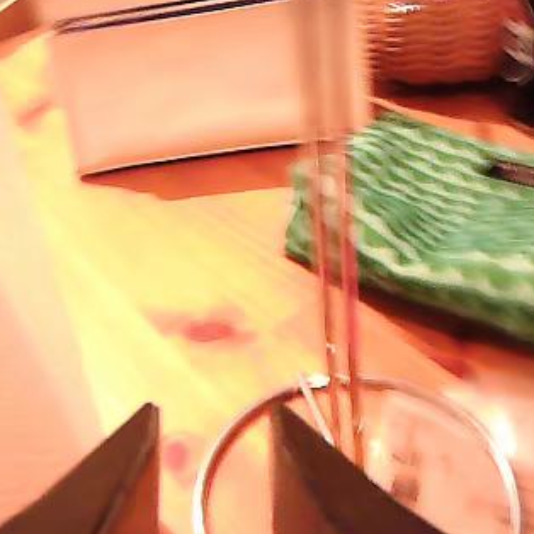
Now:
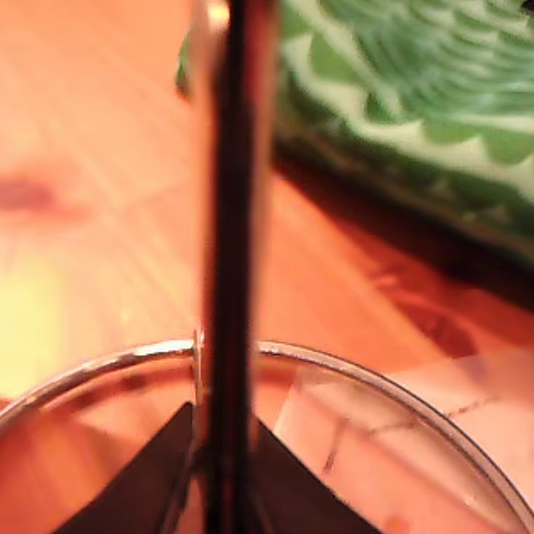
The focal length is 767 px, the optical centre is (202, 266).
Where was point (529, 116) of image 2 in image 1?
[480, 251]
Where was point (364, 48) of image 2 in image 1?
[390, 226]
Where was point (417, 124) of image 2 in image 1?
[425, 263]
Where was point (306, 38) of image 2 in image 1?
[359, 226]
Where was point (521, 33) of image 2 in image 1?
[481, 189]
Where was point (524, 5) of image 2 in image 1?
[482, 170]
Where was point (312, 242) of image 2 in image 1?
[381, 331]
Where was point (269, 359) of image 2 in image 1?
[370, 395]
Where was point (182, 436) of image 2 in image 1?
on the gripper
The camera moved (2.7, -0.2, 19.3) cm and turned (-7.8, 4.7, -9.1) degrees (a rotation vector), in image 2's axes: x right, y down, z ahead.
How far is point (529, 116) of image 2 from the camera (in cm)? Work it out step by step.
Match in image 1: (480, 251)
Lens distortion: small
Corrected for the turn = (480, 251) rotated by (7.8, -4.7, 9.1) degrees = (420, 187)
Parallax in x = 420 − 529 = -109 px
Pixels from centre = 420 − 202 = 218 px
Depth = (focal length × move right − pixels from centre × move ahead) ÷ parallax = (767 × 2.7 − 218 × 19.3) ÷ (-109) = (2070.9 − 4207.4) ÷ (-109) = -2136.5 ÷ (-109) = 19.6 cm
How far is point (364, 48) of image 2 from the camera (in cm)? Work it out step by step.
Match in image 1: (390, 226)
Lens distortion: small
Corrected for the turn = (390, 226) rotated by (7.8, -4.7, 9.1) degrees = (339, 147)
Parallax in y = 147 − 48 = 99 px
Pixels from centre = 147 − 266 = -119 px
Depth = (focal length × move down − pixels from centre × move ahead) ÷ parallax = (767 × (-0.2) − (-119) × 19.3) ÷ 99 = (-153.4 − (-2296.7)) ÷ 99 = 2143.3 ÷ 99 = 21.6 cm
